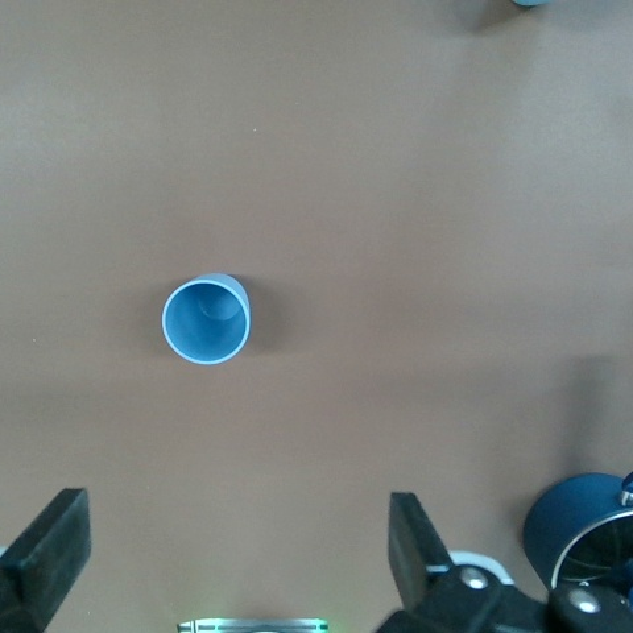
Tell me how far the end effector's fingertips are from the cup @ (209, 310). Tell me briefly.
The separation between the fingertips and the cup @ (209, 310) measures 0.400m.
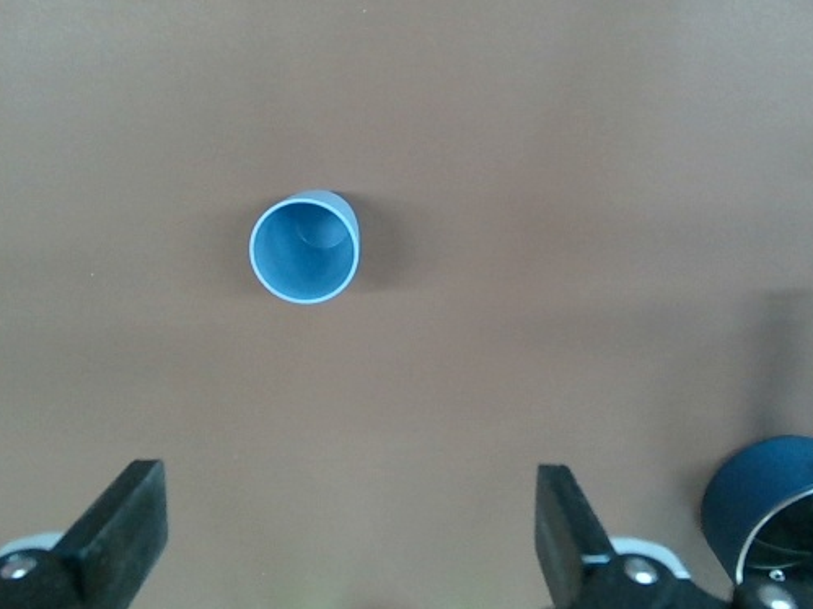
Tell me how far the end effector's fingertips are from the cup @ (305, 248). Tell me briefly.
The separation between the fingertips and the cup @ (305, 248) measures 0.391m.
